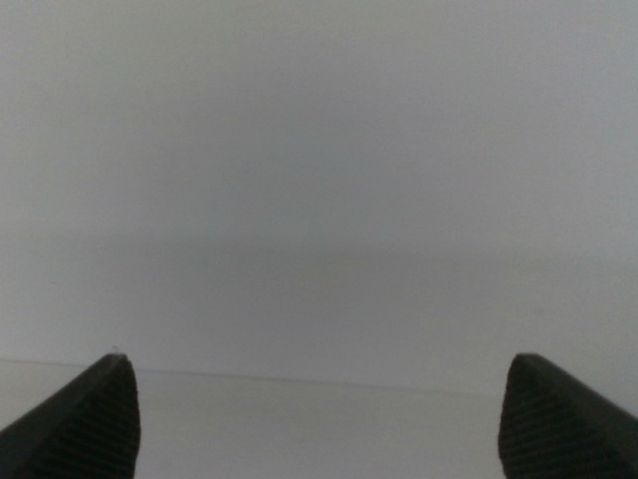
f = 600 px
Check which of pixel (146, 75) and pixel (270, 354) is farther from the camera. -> pixel (270, 354)
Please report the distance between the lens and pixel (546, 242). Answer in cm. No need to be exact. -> 61
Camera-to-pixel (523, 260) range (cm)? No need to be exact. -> 62
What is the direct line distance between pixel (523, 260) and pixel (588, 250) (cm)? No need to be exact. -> 6
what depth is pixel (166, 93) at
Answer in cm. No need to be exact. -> 57
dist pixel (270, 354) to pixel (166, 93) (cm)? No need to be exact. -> 30
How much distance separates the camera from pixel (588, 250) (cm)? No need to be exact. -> 61
